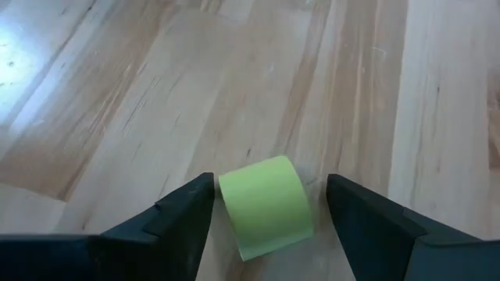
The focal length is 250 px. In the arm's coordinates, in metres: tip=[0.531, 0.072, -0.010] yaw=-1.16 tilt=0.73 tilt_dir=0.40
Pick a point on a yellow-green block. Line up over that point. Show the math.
Yellow-green block: at (265, 204)
Spot straight below the gripper: (275, 186)
Offset right in the picture ≈ -0.006 m
Offset up in the picture ≈ -0.011 m
Picture right, in the arm's axes = (cos(yaw), sin(yaw)) = (cos(-1.16), sin(-1.16)) = (0.399, -0.917)
Picture up, in the arm's axes = (-sin(yaw), cos(yaw)) = (0.917, 0.399)
Move = offset right × picture right + offset up × picture up = -0.006 × (0.399, -0.917) + (-0.011) × (0.917, 0.399) = (-0.012, 0.001) m
Goal = tip + move = (0.531, 0.072) + (-0.012, 0.001) = (0.519, 0.073) m
Distance to move = √((-0.012)² + 0.001²) = 0.012 m
Lined up already (within 0.02 m)? 0.012 < 0.02, so yes
